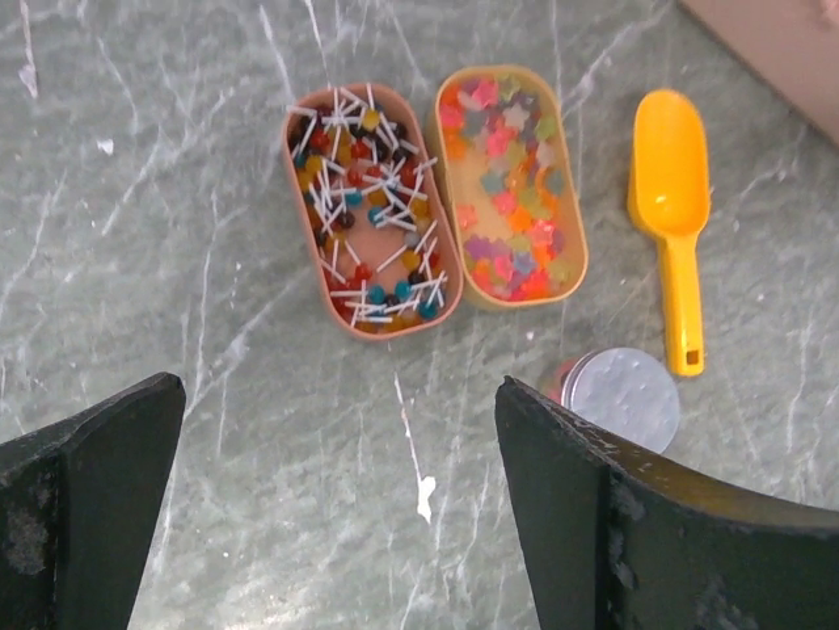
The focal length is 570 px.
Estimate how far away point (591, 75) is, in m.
0.51
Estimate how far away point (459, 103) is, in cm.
44.7
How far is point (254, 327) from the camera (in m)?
0.43
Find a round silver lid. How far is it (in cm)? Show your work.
Location: (622, 386)
Edge pixels: (576, 368), (679, 416)
Apparent span = √((679 - 576)² + (416 - 368)²) = 114 px
Real span ≈ 8.3 cm
Distance from the camera = focal length · real span / apparent span = 570 · 8.3 / 114 = 41.5 cm
